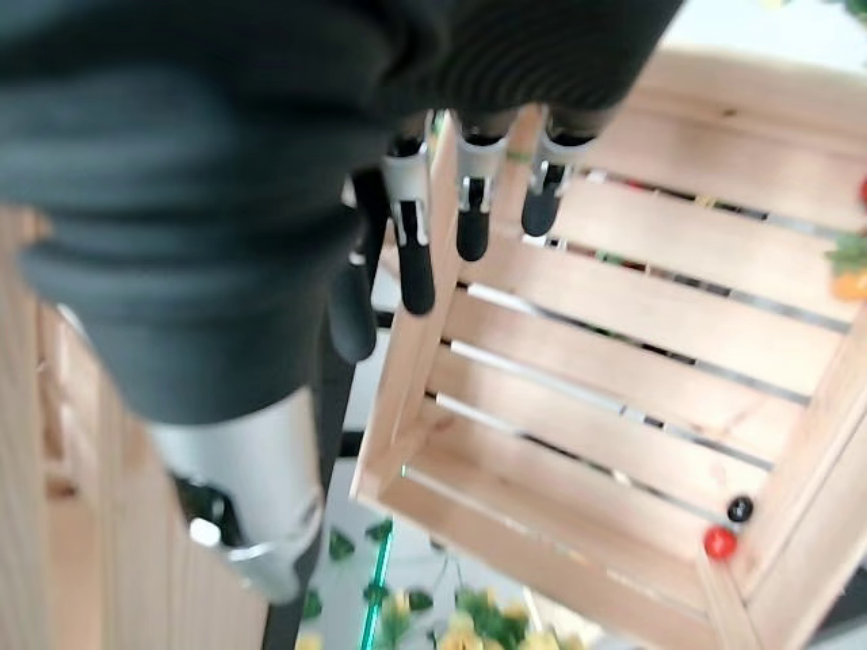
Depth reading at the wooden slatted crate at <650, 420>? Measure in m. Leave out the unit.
0.452
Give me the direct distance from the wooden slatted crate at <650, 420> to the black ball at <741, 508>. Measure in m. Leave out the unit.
0.117
